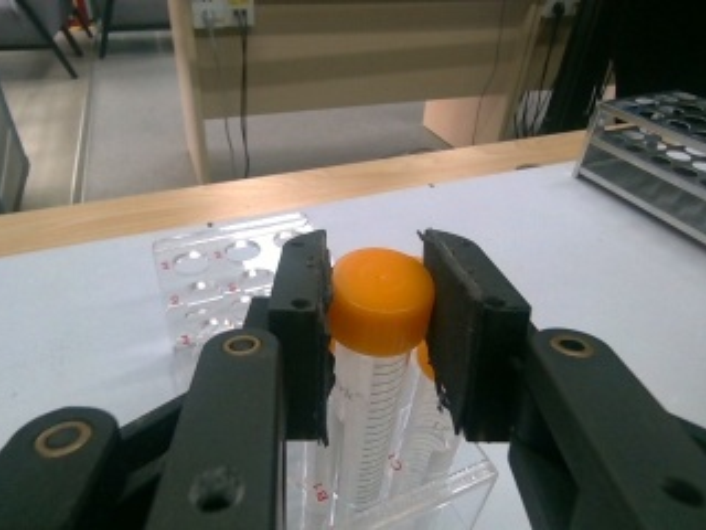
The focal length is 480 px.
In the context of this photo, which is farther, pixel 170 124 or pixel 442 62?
pixel 170 124

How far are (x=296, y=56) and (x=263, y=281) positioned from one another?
55.22 inches

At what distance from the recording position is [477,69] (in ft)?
5.458

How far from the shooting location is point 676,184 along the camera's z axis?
387 mm

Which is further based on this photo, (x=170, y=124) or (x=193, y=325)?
(x=170, y=124)

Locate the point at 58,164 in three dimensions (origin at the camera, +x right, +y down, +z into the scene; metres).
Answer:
(-1.213, -0.414, 1.895)

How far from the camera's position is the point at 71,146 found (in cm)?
203.1

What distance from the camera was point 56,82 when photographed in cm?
273.2

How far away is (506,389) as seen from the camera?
0.082 metres

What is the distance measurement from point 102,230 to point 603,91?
1500mm

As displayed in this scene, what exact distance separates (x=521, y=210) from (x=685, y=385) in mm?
186

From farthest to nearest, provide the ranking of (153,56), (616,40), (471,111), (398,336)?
(153,56), (471,111), (616,40), (398,336)

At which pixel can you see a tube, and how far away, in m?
(373, 416), 0.103 m

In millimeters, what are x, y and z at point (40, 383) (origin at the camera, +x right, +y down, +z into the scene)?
(-163, 62, 239)

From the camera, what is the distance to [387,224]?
15.14 inches

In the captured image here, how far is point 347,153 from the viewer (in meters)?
2.123

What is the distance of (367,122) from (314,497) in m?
2.432

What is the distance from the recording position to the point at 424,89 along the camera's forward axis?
1653mm
